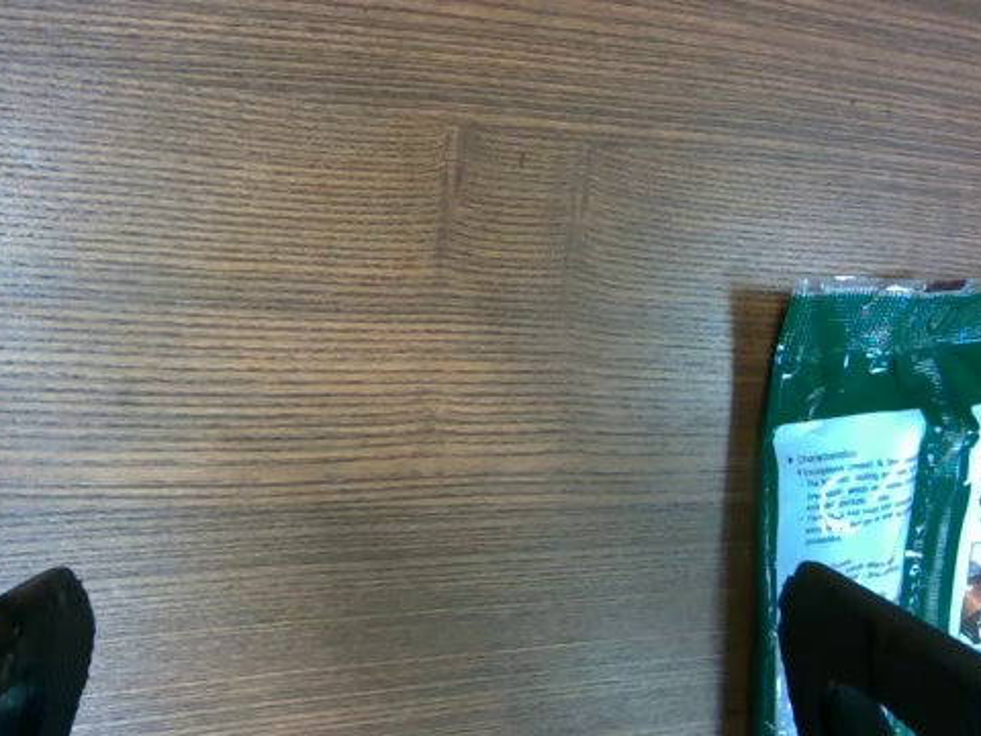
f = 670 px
left or right from the gripper to the packet near (928, 391) = Right.
remaining stroke from the gripper tips to the packet near (928, 391) = 114 millimetres.
